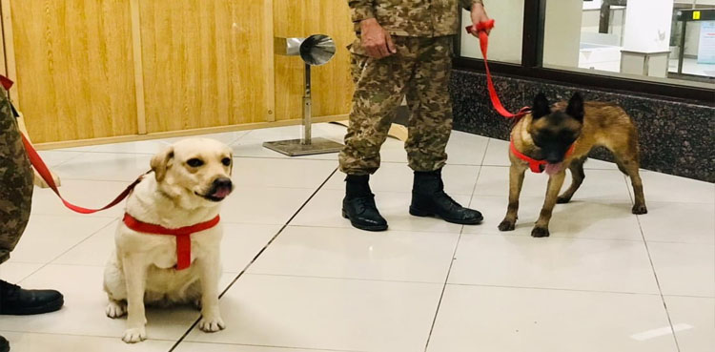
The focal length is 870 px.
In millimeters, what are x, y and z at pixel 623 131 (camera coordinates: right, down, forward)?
(1127, -190, 3709)

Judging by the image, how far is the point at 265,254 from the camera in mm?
3227

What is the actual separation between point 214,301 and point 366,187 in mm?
1235

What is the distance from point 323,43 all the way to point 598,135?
1.79m

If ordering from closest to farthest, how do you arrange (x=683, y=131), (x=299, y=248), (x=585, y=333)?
(x=585, y=333) < (x=299, y=248) < (x=683, y=131)

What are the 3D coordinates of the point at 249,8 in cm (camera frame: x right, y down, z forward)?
(-59, -92, 479)

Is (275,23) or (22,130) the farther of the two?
(275,23)

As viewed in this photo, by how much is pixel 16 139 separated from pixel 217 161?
55 centimetres

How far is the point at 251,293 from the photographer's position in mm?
2828

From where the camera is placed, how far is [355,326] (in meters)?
2.57

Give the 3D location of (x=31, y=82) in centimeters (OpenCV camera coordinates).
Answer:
(-161, -46, 432)

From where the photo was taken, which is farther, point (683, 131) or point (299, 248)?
point (683, 131)

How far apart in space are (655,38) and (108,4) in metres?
2.87

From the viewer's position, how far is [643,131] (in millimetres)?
4523

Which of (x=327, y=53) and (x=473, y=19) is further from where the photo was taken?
(x=327, y=53)

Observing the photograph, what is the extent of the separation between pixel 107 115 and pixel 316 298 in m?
2.25

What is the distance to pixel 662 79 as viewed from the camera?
15.0ft

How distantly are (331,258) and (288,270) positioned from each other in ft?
0.62

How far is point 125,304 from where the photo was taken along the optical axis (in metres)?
2.61

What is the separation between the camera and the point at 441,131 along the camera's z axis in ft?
11.6

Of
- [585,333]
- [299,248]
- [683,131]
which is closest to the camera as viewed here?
[585,333]

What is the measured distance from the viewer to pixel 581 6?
5039 millimetres

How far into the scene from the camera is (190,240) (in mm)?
2373
